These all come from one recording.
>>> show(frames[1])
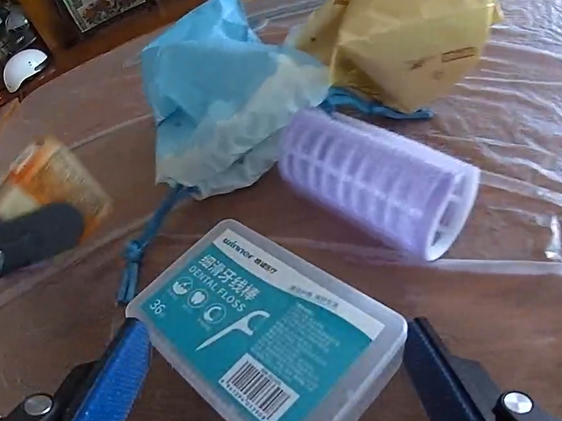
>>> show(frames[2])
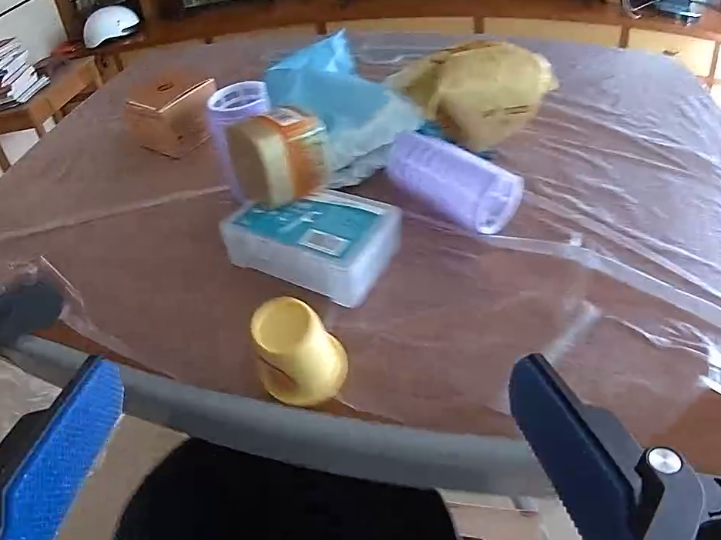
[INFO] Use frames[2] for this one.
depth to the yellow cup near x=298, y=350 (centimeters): 17
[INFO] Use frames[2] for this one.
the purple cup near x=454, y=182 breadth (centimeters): 4
